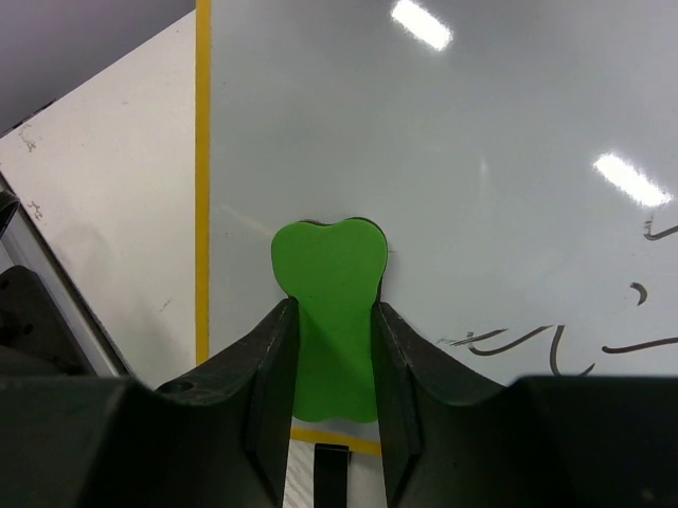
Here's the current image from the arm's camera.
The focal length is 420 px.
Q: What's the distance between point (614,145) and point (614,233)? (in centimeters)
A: 2.8
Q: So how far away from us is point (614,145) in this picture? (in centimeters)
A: 12.9
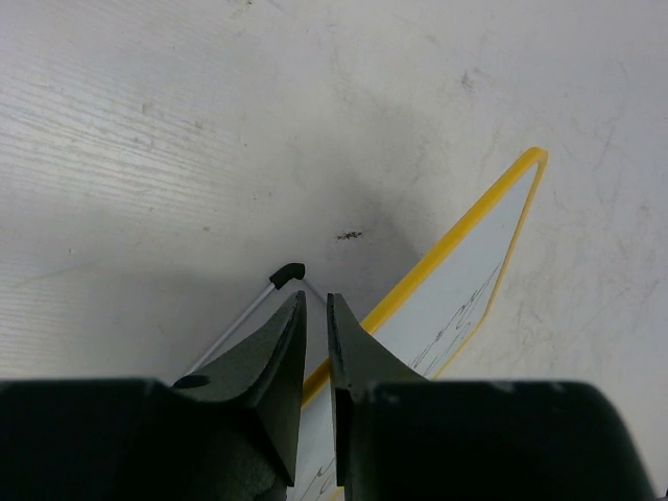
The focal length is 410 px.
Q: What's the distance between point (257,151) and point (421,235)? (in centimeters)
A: 15.4
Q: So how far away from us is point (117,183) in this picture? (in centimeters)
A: 23.3
